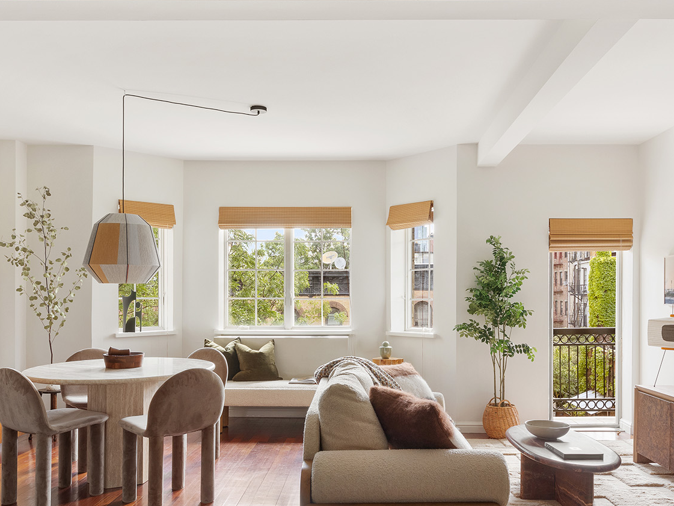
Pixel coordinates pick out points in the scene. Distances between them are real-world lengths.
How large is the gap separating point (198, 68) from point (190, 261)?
120 inches

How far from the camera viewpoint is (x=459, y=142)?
5.78 meters

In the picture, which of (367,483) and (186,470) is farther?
(186,470)

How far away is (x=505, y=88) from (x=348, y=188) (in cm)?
261

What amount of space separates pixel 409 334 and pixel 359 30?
348 centimetres

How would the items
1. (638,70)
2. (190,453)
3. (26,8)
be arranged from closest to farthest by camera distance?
1. (26,8)
2. (638,70)
3. (190,453)

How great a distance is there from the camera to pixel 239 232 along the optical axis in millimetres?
6757

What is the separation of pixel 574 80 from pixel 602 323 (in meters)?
4.50

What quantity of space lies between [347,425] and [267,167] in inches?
166

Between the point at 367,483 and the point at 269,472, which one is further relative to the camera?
the point at 269,472

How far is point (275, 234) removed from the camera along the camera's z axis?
6.76 meters

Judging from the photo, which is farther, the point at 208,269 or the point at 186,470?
the point at 208,269

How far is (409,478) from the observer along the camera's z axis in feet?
8.69

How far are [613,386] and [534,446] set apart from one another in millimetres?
4173

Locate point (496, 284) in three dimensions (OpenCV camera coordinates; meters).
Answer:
(1.38, 0.28, 5.46)

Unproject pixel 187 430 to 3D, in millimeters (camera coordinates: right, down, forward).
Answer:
(-837, 1007, 3588)

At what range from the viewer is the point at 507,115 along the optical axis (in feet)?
14.4

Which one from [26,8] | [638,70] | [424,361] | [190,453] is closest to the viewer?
[26,8]

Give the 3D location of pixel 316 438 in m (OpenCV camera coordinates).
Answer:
(-0.09, 0.85, 2.87)

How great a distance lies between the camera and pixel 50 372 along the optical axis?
153 inches

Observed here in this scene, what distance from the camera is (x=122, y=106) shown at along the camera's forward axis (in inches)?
188

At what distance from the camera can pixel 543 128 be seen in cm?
529

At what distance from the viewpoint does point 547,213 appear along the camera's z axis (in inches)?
229
